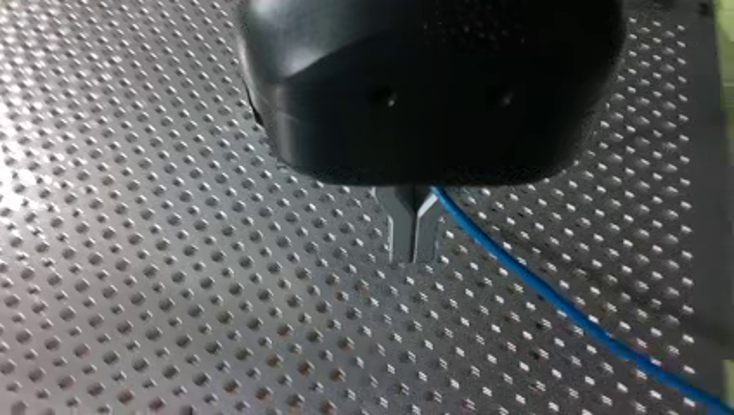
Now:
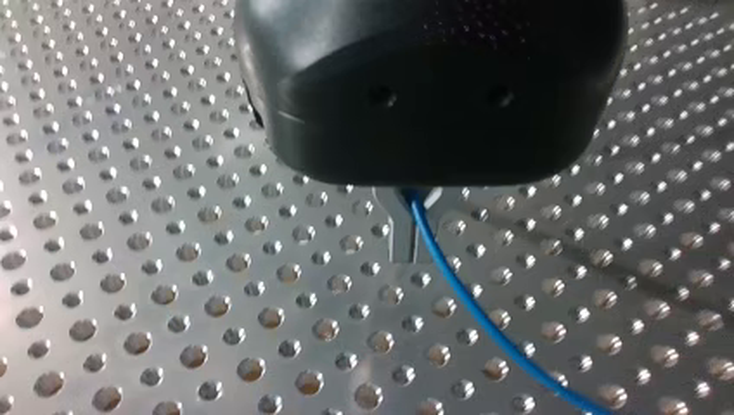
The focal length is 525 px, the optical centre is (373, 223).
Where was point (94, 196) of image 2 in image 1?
[224, 207]
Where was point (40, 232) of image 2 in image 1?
[200, 232]
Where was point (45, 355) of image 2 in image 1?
[220, 302]
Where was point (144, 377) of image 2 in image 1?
[272, 313]
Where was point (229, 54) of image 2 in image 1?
hidden
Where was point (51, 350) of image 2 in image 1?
[222, 300]
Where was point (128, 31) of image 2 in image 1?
[218, 75]
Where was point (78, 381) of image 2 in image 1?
[240, 315]
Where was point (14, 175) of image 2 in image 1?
[175, 195]
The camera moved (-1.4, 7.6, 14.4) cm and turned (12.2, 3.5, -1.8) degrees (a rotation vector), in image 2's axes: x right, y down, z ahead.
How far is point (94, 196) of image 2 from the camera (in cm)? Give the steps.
Match in image 1: (224, 207)
Lens distortion: small
With the camera's turn undone = (224, 207) rotated by (-12.2, -3.5, 1.8) degrees = (185, 315)
Disparity in y = 315 - 196 = 119 px
Pixels from centre = 315 - 223 = 92 px
Depth = (focal length * move down - pixels from centre * move ahead) / disparity = (525 * 7.6 - 92 * 14.4) / 119 = (3990 - 1324.8) / 119 = 2665.2 / 119 = 22.4 cm
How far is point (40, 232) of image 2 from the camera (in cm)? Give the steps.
Match in image 1: (200, 232)
Lens distortion: small
With the camera's turn undone = (200, 232) rotated by (-12.2, -3.5, 1.8) degrees = (156, 341)
Disparity in x = 156 - 40 = 116 px
Pixels from centre = 156 - 373 = -217 px
Depth = (focal length * move right - pixels from centre * move ahead) / disparity = (525 * (-1.4) - (-217) * 14.4) / 116 = (-735 - (-3124.8)) / 116 = 2389.8 / 116 = 20.6 cm
